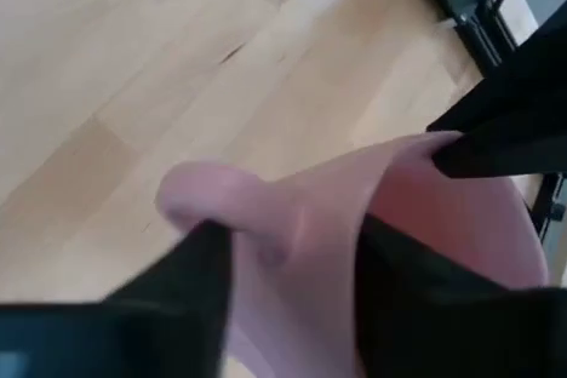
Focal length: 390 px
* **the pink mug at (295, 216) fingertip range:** 0.011 meters
